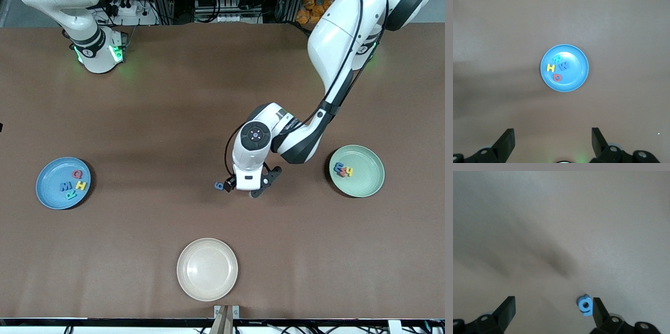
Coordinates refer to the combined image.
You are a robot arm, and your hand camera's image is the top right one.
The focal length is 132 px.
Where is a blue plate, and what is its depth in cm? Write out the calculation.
Pixel: (574, 71)
Endpoints: (540, 68), (588, 68)
Span in pixels = 588 - 540 = 48 px
Actual span ≈ 19.8 cm
Depth = focal length × actual span / span in pixels = 132 × 19.8 / 48 = 54.4 cm
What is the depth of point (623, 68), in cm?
56.4
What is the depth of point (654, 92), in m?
0.593
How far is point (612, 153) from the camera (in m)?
0.099
